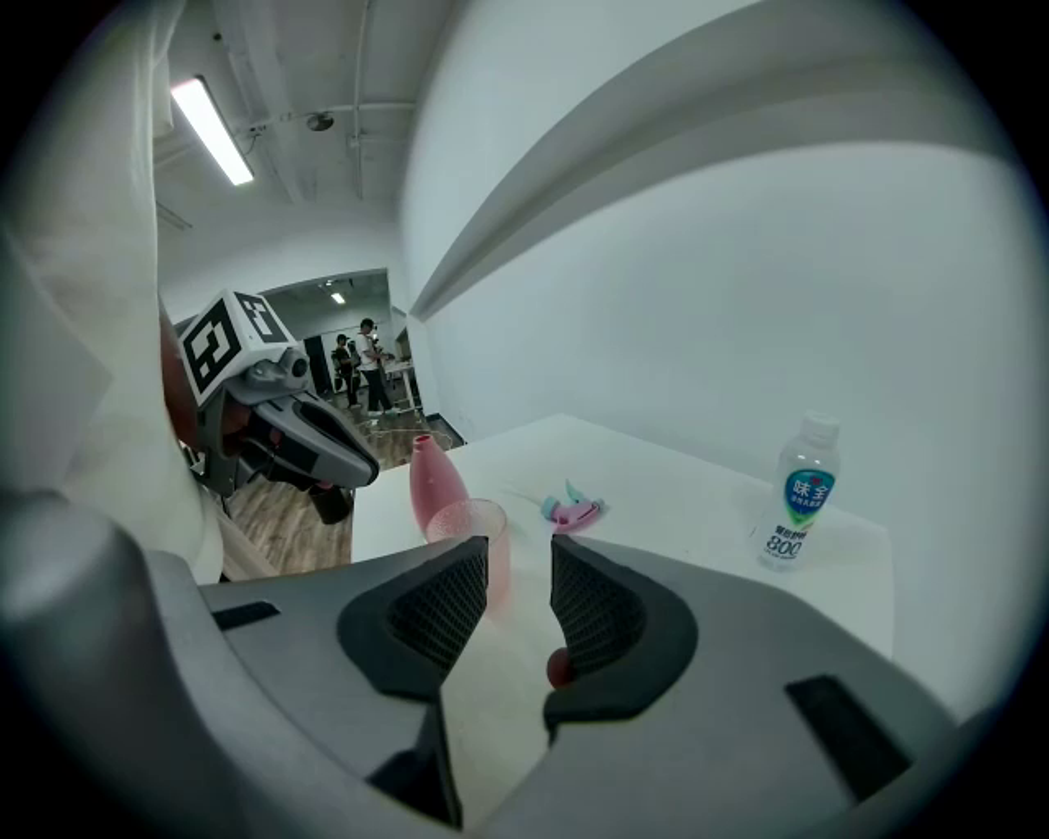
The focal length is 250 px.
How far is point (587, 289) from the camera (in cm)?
64.0
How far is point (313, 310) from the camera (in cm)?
387.6
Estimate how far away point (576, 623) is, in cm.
8.3
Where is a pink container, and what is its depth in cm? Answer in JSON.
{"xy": [435, 482], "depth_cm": 30.6}
